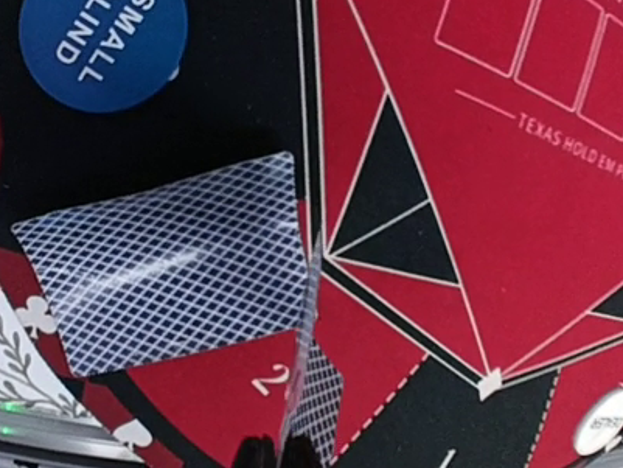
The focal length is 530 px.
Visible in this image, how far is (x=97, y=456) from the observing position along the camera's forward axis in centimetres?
20.3

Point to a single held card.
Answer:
(314, 405)

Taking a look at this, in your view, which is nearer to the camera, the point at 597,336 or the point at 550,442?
the point at 597,336

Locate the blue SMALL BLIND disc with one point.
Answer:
(104,27)

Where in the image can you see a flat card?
(162, 263)

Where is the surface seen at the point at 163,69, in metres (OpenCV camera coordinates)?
(-0.041, -0.046, 0.139)

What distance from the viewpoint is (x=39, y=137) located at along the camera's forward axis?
136 mm

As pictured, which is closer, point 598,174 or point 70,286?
point 70,286

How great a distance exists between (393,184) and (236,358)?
0.081 metres

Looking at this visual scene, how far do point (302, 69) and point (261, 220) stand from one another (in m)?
0.047

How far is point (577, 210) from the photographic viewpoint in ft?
0.684

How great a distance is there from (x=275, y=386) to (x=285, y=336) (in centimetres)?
2.2

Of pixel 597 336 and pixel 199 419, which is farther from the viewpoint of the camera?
pixel 597 336

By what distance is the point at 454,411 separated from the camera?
227 millimetres

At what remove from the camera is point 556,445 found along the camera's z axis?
0.879 feet

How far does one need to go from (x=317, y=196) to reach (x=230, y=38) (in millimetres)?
57

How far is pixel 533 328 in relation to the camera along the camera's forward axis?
8.83 inches

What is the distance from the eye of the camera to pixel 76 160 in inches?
5.61

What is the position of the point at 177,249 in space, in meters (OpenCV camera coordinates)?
(-0.039, 0.005, 0.154)

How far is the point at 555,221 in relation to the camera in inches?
8.12
